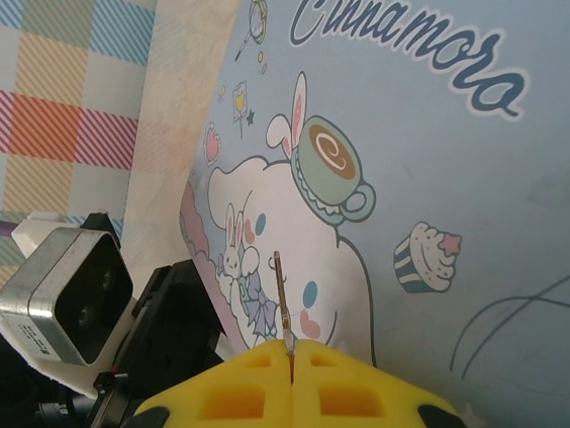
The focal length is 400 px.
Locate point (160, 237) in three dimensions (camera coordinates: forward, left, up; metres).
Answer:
(0.464, 0.146, -0.027)

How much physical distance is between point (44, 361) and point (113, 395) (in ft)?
0.115

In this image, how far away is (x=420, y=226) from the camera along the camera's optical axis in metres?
0.083

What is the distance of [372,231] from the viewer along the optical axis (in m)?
0.094

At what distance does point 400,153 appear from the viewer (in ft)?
0.295

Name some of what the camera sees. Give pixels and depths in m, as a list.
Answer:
- key (282,298): 0.118 m
- tin lid (452,191): 0.078 m

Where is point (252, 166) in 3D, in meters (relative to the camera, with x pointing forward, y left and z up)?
(0.148, 0.012, 0.018)

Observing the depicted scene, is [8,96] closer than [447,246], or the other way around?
[447,246]

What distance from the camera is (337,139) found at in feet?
0.355

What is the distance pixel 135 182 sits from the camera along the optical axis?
0.581m

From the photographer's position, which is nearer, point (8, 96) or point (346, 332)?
point (346, 332)

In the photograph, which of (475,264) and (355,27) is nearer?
(475,264)

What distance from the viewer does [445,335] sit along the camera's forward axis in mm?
76

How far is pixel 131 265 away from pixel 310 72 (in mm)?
510

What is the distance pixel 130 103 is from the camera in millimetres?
656

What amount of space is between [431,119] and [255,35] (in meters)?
0.096

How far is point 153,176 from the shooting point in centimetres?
51.4
